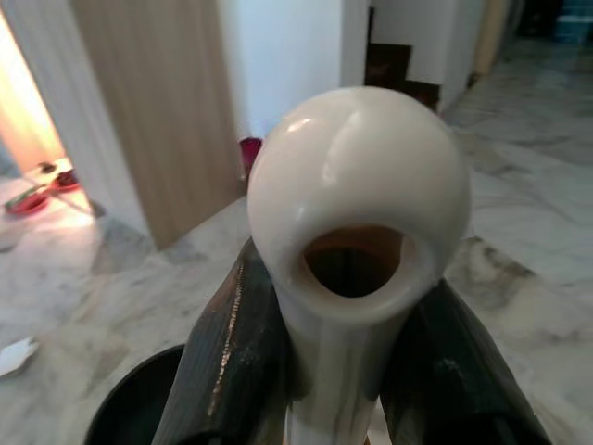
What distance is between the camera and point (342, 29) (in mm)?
963

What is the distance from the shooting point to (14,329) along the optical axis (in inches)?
40.60

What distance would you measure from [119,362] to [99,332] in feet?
0.418

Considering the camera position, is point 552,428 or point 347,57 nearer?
point 552,428

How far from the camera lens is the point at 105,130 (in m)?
1.033

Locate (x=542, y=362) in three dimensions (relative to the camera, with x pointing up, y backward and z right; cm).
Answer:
(-33.5, -89.1, 57.3)

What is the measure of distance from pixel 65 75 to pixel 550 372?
4.695ft

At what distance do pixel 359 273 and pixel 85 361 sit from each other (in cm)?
109.2

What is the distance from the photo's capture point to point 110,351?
37.73 inches

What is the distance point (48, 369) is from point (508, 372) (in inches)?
44.94

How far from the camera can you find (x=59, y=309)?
1078 millimetres

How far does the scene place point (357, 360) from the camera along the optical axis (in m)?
0.064

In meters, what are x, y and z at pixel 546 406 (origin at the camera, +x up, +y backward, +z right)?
(-0.410, -0.834, 0.544)

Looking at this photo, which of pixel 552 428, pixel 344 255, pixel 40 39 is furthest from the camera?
pixel 40 39

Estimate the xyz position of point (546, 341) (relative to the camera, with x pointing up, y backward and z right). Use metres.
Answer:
(-0.296, -0.928, 0.606)

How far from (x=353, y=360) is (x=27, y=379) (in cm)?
114.3

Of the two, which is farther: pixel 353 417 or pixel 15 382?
pixel 15 382

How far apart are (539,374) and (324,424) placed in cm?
101.4

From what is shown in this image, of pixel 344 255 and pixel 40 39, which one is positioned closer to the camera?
pixel 344 255

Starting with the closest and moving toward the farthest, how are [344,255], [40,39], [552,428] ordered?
[344,255], [552,428], [40,39]

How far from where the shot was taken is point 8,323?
3.443 feet

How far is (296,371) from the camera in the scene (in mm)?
71

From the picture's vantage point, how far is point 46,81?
3.573 feet
